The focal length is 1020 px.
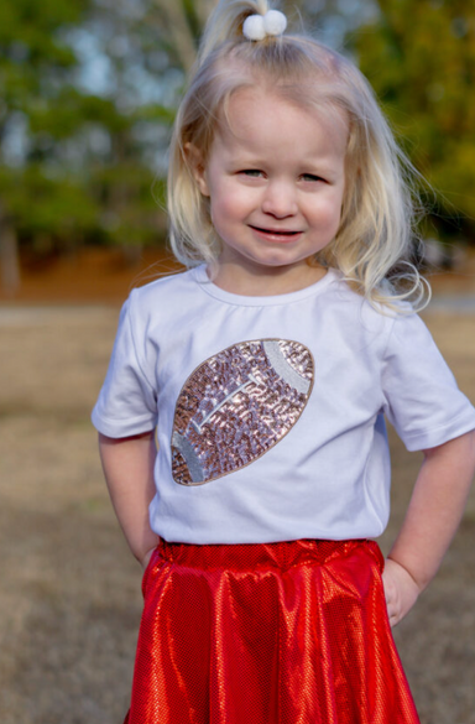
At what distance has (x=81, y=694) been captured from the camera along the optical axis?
9.45 ft

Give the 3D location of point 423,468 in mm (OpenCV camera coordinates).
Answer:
(279, 160, 1536)

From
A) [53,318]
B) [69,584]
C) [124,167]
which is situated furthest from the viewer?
[124,167]

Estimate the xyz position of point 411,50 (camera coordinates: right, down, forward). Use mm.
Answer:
(3325, -5965, 19737)

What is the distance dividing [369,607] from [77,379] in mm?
7808

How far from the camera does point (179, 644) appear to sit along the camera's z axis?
4.73 ft

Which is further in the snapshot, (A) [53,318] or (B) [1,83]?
(B) [1,83]

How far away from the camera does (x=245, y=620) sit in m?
1.41

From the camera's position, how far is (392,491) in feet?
16.9

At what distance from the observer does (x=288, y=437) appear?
147cm

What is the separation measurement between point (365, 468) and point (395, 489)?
375 cm

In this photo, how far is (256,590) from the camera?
141 centimetres

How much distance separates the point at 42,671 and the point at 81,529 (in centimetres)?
146

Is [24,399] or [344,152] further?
[24,399]

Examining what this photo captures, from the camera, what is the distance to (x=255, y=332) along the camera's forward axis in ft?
4.92

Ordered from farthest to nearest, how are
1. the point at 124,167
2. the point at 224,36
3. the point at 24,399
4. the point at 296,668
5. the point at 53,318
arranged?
the point at 124,167 → the point at 53,318 → the point at 24,399 → the point at 224,36 → the point at 296,668

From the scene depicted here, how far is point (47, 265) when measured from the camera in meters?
24.8

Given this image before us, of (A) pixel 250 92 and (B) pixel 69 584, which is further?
(B) pixel 69 584

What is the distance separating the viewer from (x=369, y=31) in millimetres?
19255

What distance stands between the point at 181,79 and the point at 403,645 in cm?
2364

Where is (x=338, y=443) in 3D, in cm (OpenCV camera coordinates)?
(15, 12, 149)

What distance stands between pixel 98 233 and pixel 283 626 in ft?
78.7

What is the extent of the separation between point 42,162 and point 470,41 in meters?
9.89
